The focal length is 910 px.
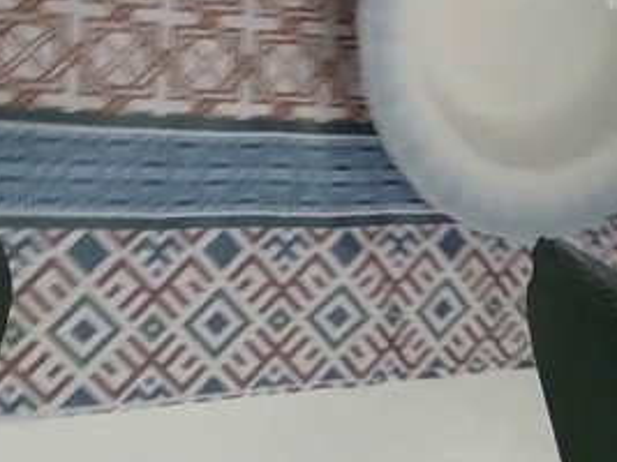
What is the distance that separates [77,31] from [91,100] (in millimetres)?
29

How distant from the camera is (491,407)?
1.671 ft

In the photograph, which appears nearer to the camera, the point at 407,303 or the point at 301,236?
the point at 301,236

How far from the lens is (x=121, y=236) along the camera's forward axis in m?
0.390

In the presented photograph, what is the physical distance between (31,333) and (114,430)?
63 mm

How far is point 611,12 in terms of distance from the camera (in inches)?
17.88

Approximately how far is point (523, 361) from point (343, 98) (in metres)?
0.189

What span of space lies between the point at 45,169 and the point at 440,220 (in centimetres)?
19.8

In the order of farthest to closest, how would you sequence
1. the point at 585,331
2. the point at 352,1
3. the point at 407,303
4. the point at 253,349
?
1. the point at 407,303
2. the point at 253,349
3. the point at 352,1
4. the point at 585,331

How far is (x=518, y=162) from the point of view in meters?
0.437

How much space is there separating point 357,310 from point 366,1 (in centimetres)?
15.7

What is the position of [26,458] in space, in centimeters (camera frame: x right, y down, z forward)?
(-12.4, 10.0, 40.2)

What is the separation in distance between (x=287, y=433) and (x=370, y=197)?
124 mm

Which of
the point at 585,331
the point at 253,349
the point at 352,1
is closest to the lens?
the point at 585,331

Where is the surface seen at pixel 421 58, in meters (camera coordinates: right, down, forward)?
(0.050, -0.077, 0.402)

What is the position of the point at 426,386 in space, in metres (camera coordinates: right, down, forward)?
(0.061, 0.080, 0.486)

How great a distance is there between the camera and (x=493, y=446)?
51.8cm

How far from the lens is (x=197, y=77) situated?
38.4cm

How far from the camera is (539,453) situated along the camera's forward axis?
53.5 cm

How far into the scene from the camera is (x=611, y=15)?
454 mm

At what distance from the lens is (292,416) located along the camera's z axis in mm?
455

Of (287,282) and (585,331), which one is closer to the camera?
(585,331)

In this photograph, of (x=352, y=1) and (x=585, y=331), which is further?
(x=352, y=1)
